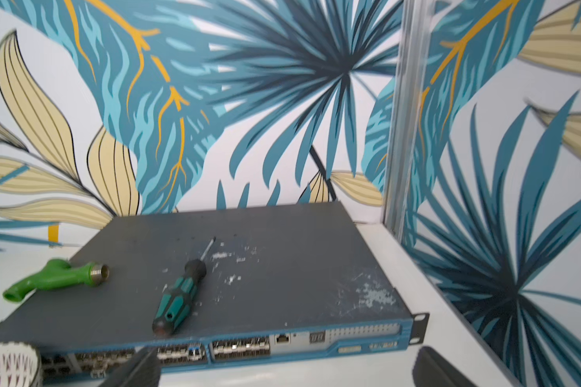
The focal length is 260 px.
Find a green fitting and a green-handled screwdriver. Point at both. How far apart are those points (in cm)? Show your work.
Green fitting: pixel (57, 275), depth ≈ 32.5 cm
Green-handled screwdriver: pixel (174, 308), depth ≈ 26.2 cm
Gap across the image ≈ 17.2 cm
Depth gap = 32.5 - 26.2 = 6.3 cm
Total distance = sqrt(gap across the image^2 + depth gap^2) = sqrt(17.2^2 + 6.3^2) = 18.3 cm
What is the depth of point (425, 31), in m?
0.423
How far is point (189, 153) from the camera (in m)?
0.494
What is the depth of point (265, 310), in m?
0.288
